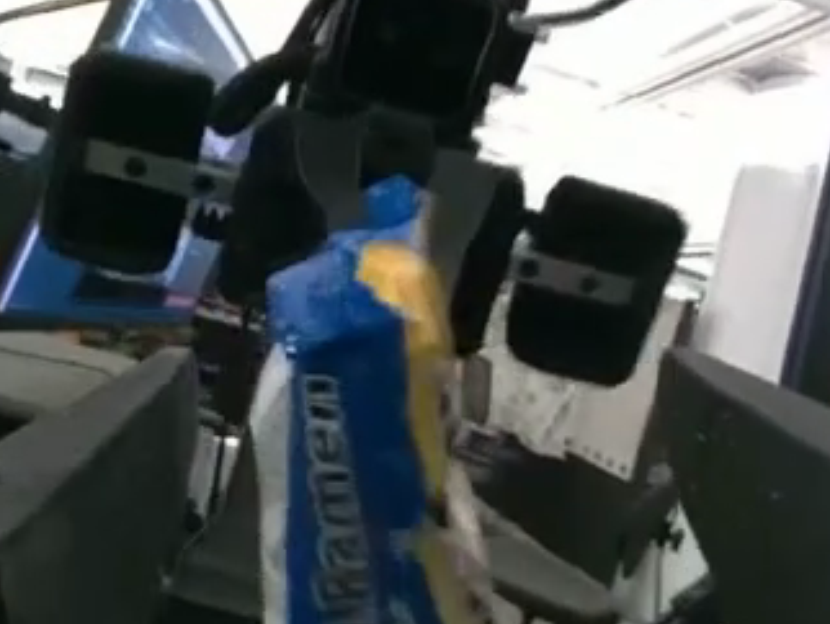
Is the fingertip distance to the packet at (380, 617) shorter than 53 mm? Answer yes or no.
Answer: Yes
